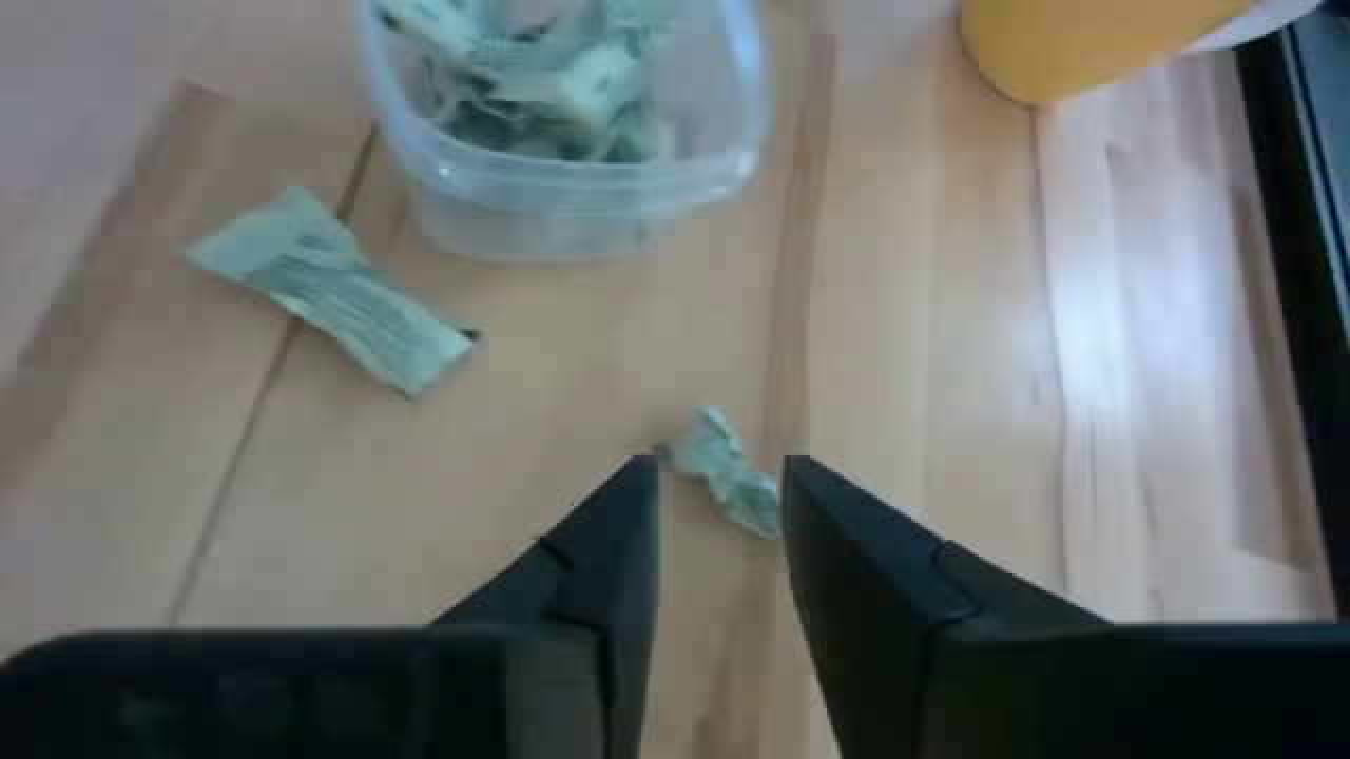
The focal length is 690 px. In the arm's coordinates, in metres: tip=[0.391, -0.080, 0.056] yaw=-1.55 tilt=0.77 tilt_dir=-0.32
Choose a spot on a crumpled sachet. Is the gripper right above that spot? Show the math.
Crumpled sachet: at (724, 469)
Spot straight below the gripper: (627, 543)
Gap right in the image ≈ 0.021 m
Gap up in the image ≈ 0.018 m
Image right, in the arm's axes = (cos(yaw), sin(yaw)) = (cos(-1.55), sin(-1.55)) = (0.021, -1.000)
Image up, in the arm's axes = (-sin(yaw), cos(yaw)) = (1.000, 0.021)
Move = gap right × image right + gap up × image up = 0.021 × (0.021, -1.000) + 0.018 × (1.000, 0.021) = (0.018, -0.021) m
Target = tip + move = (0.391, -0.080) + (0.018, -0.021) = (0.409, -0.101) m
Distance to move = √(0.018² + (-0.021)²) = 0.028 m
Lined up (within 0.02 m)? 0.028 ≥ 0.02, so no
